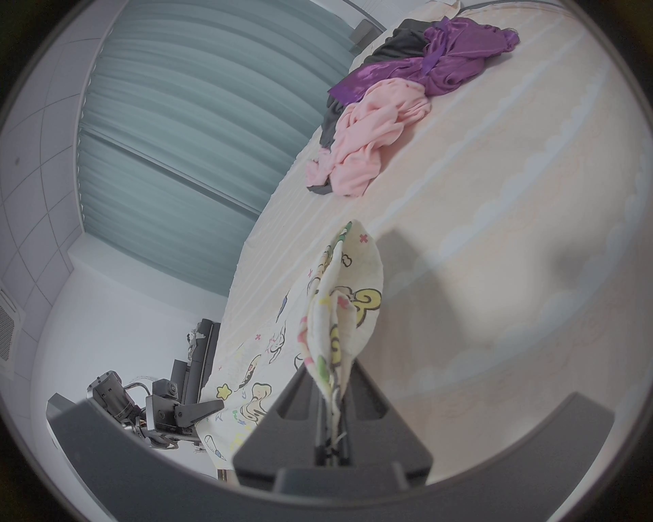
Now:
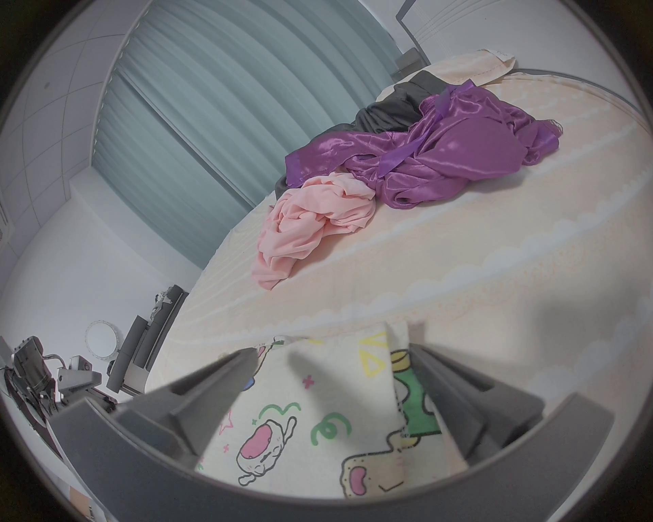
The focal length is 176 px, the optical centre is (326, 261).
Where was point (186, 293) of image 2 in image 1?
[216, 323]
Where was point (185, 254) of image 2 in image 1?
[203, 285]
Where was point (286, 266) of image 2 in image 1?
[376, 159]
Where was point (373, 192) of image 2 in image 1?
[424, 87]
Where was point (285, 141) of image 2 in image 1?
[273, 138]
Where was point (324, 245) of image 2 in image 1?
[401, 136]
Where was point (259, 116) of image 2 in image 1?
[240, 124]
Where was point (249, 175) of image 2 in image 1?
[246, 184]
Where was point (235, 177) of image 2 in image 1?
[233, 190]
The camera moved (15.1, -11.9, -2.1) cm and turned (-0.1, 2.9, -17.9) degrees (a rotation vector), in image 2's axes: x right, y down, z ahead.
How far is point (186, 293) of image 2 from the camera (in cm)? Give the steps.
In image 1: (216, 323)
Lens distortion: too large to triangulate
Estimated depth: about 206.9 cm
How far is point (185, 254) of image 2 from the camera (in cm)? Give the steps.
In image 1: (203, 285)
Lens distortion: too large to triangulate
Estimated depth: about 214.6 cm
